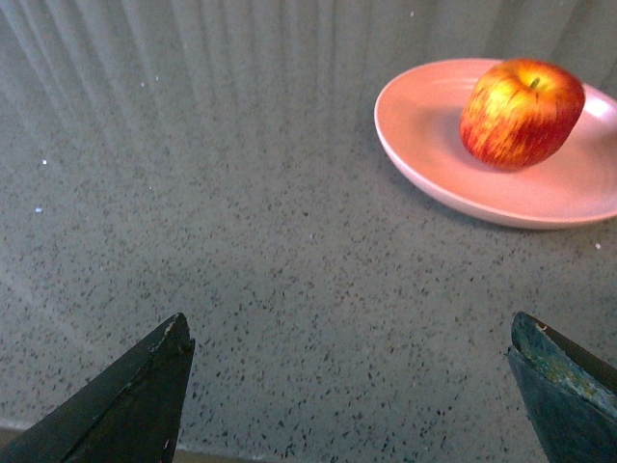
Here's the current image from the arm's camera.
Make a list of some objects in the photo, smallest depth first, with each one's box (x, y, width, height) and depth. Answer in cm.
- red yellow apple: [459, 59, 126, 111]; 23.6 cm
- pink plate: [374, 59, 243, 170]; 32.3 cm

